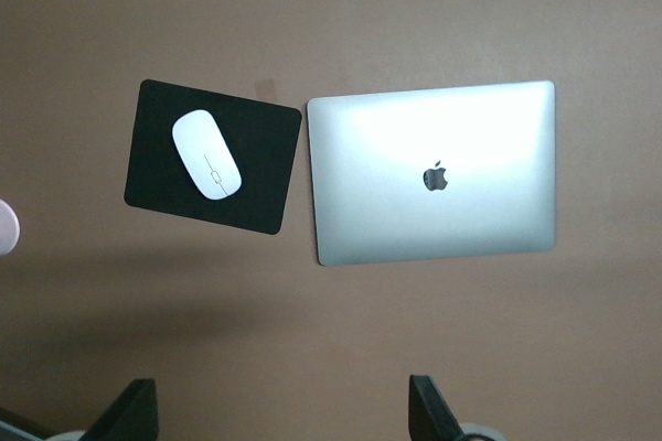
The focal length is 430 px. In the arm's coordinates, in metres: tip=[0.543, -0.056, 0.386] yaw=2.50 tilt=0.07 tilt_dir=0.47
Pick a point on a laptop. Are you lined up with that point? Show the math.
Laptop: pixel (425, 173)
Going straight down, the gripper lands at: (314, 227)
Gap right in the image ≈ 0.141 m
Gap up in the image ≈ 0.068 m
Image right, in the arm's axes = (cos(yaw), sin(yaw)) = (cos(2.50), sin(2.50)) = (-0.801, 0.598)
Image up, in the arm's axes = (-sin(yaw), cos(yaw)) = (-0.598, -0.801)
Move = gap right × image right + gap up × image up = 0.141 × (-0.801, 0.598) + 0.068 × (-0.598, -0.801) = (-0.154, 0.030) m
Target = tip + move = (0.543, -0.056) + (-0.154, 0.030) = (0.389, -0.026) m
Length of the move = √((-0.154)² + 0.030²) = 0.157 m
Lined up (within 0.02 m)? 0.157 ≥ 0.02, so no
